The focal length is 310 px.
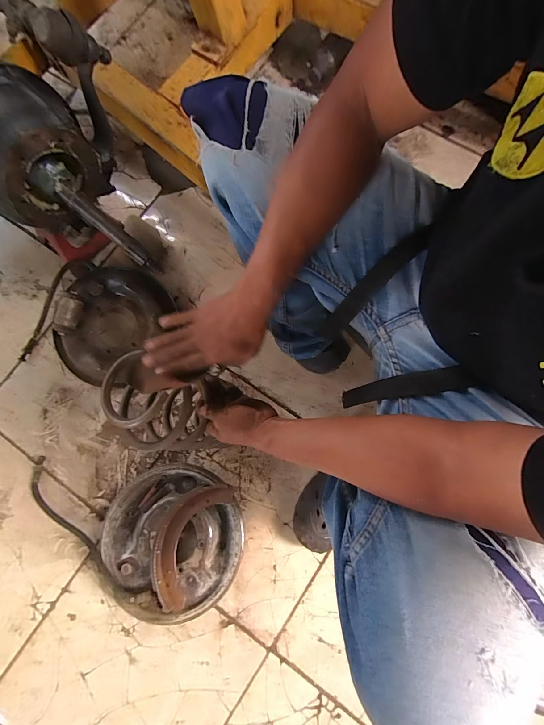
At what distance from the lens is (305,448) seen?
353mm

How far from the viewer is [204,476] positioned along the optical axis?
2.021 feet

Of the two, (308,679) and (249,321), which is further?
(308,679)

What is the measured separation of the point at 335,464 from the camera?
0.321 m

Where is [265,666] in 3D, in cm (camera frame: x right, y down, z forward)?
(-1.3, 58.8, 59.0)

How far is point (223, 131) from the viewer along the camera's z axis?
1.084 feet

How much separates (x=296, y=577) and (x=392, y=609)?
0.455 meters

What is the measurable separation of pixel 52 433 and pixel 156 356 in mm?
465

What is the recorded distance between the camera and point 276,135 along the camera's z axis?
0.329 meters

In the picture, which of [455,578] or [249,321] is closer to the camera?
[455,578]

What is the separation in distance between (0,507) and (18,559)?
0.367 ft

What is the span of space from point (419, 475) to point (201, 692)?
2.212 ft

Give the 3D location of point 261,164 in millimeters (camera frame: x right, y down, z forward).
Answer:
(-12, -221, 341)

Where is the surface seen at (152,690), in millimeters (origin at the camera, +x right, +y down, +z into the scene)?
(-228, 625, 583)

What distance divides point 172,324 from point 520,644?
0.437 m

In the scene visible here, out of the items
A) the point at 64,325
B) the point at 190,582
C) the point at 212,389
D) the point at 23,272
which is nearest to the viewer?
the point at 212,389

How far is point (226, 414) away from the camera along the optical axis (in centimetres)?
39.8

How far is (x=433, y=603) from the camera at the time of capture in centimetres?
22.6

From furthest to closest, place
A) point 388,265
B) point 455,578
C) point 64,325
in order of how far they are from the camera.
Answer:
point 64,325
point 388,265
point 455,578

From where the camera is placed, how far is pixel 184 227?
766mm

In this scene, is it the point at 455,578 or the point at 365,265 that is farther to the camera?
the point at 365,265

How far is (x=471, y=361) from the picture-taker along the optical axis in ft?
0.963

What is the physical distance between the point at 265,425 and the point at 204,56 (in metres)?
0.782
